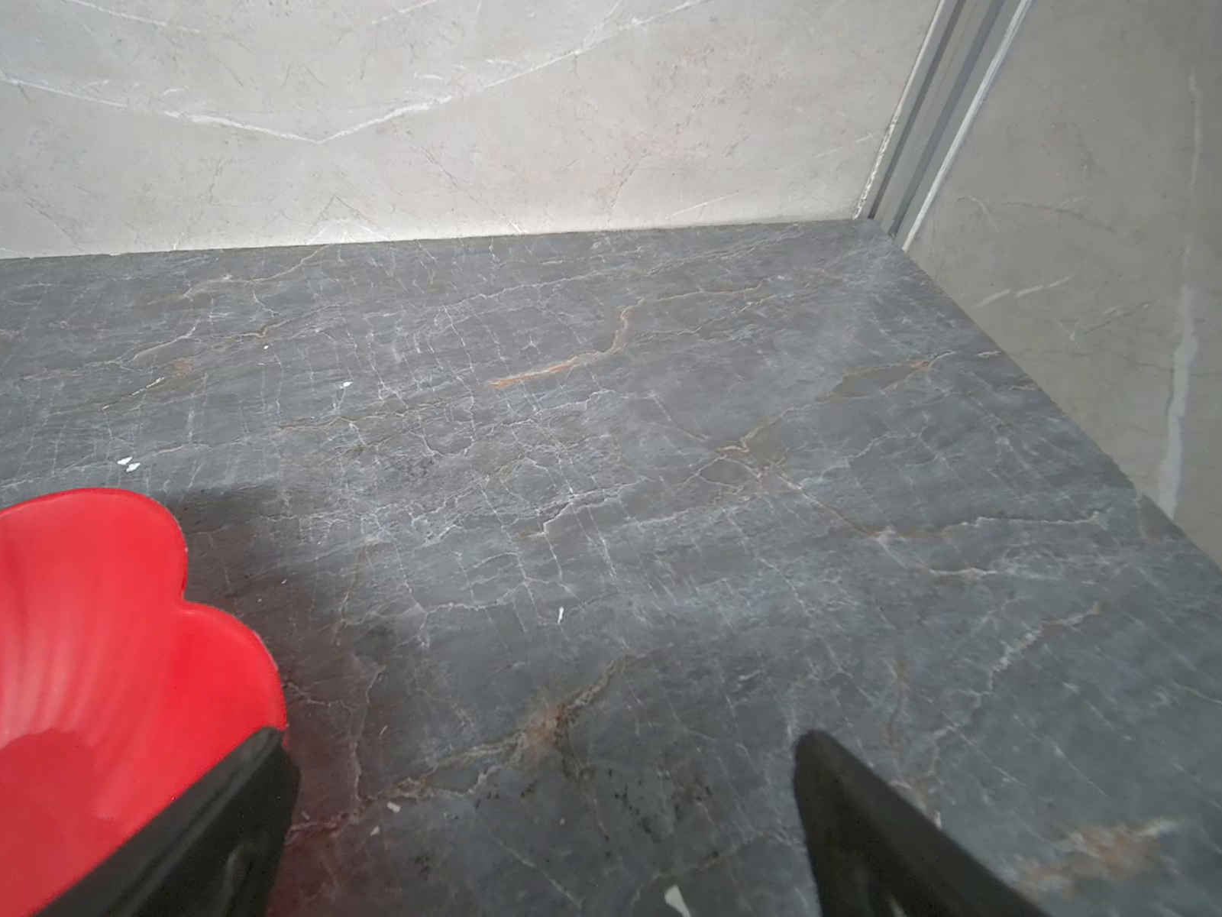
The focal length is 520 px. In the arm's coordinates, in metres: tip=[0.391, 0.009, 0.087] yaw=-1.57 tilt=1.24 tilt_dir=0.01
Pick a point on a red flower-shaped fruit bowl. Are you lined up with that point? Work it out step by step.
Red flower-shaped fruit bowl: pixel (62, 708)
Going straight down, the gripper lands at: (553, 838)
Gap right in the image ≈ -0.165 m
Gap up in the image ≈ 0.035 m
Image right, in the arm's axes = (cos(yaw), sin(yaw)) = (cos(-1.57), sin(-1.57)) = (0.001, -1.000)
Image up, in the arm's axes = (-sin(yaw), cos(yaw)) = (1.000, 0.001)
Move = gap right × image right + gap up × image up = -0.165 × (0.001, -1.000) + 0.035 × (1.000, 0.001) = (0.035, 0.165) m
Goal = tip + move = (0.391, 0.009) + (0.035, 0.165) = (0.426, 0.174) m
Distance to move = √(0.035² + 0.165²) = 0.169 m
Lined up (within 0.02 m)? 0.169 ≥ 0.02, so no
